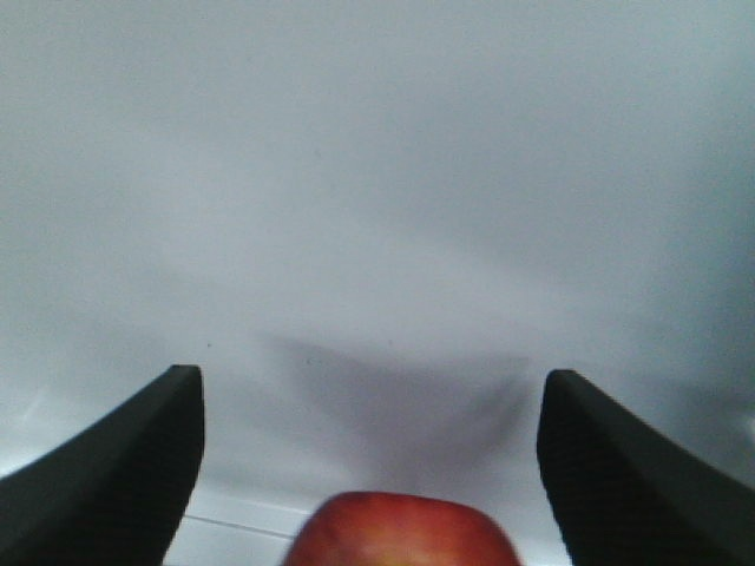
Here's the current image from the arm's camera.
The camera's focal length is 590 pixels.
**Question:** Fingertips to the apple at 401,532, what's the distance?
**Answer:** The gap between the jaw tips and the apple at 401,532 is about 4.8 cm.

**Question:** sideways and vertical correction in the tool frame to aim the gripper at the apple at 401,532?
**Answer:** Aligning the claw with the apple at 401,532 in the gripper's own frame takes 0.7 cm right and 4.6 cm down.

